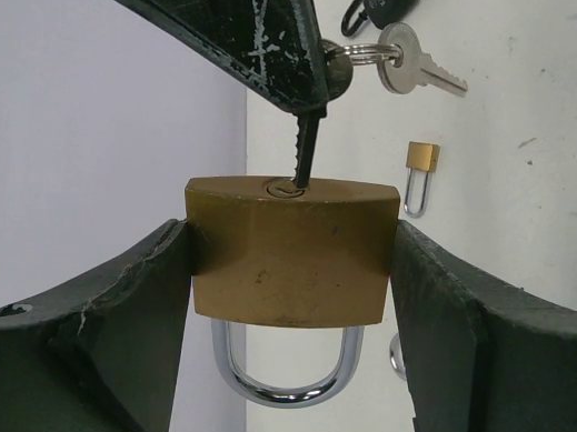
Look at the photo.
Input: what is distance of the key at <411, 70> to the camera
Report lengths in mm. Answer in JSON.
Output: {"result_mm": 123}
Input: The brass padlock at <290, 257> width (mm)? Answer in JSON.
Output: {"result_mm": 61}
